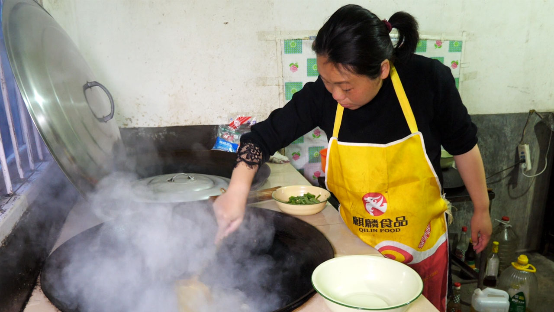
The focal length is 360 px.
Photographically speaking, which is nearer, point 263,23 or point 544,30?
point 263,23

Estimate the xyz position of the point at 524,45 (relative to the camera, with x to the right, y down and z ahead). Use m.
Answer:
(1.97, -0.88, 2.86)

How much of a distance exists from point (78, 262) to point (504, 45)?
318cm

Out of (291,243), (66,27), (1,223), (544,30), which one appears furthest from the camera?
(544,30)

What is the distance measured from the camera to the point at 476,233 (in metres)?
1.66

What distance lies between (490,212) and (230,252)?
280cm

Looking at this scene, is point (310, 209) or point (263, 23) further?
point (263, 23)

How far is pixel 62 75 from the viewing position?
1.23 metres

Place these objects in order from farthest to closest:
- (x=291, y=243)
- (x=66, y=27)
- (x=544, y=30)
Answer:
(x=544, y=30), (x=66, y=27), (x=291, y=243)

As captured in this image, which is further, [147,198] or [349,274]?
[147,198]

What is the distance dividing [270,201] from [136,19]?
56.5 inches

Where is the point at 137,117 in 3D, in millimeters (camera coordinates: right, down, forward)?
(-911, -253, 2342)

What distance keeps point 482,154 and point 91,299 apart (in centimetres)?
309

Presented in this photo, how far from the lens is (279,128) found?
1.47 metres

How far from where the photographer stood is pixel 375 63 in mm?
1197

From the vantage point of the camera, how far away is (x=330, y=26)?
119 centimetres

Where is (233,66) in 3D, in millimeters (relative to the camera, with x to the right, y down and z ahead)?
(-293, -600, 2396)

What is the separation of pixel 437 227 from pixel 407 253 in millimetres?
202

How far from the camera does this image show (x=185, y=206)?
137 cm

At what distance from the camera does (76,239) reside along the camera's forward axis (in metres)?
1.18

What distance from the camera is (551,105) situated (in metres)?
3.07

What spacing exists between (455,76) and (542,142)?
3.74ft

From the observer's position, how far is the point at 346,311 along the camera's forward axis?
847mm
